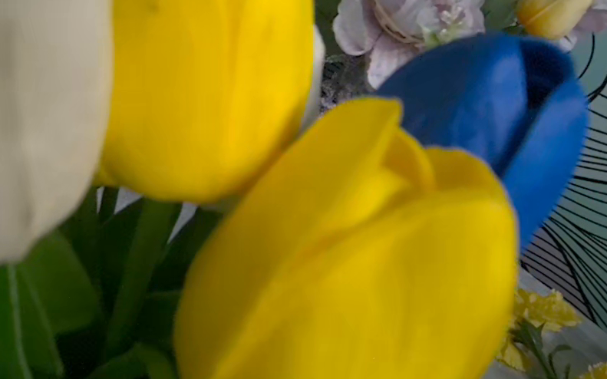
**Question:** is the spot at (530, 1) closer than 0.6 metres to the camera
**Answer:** yes

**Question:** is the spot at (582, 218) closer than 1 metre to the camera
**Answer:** yes

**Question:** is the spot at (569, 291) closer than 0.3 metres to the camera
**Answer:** no

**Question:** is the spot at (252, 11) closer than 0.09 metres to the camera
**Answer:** yes

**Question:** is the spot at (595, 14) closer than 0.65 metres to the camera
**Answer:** yes

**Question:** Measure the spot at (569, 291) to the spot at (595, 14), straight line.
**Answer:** 0.385 metres

